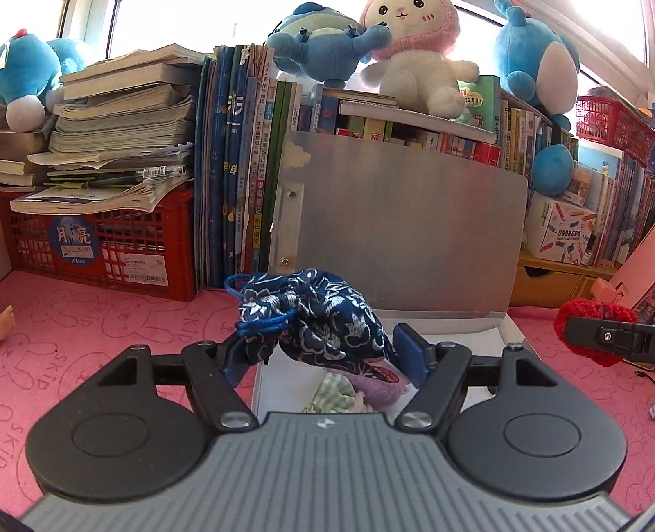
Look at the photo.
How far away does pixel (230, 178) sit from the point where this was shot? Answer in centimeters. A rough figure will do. Approximately 31 cm.
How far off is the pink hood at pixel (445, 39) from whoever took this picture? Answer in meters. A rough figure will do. Roughly 0.33 m.
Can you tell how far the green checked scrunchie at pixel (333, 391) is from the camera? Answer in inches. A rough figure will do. The depth is 8 in.
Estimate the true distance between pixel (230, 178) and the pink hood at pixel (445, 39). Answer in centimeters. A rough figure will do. 35 cm or so.
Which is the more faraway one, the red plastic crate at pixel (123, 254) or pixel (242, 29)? It's pixel (242, 29).
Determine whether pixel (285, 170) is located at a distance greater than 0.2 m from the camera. Yes.
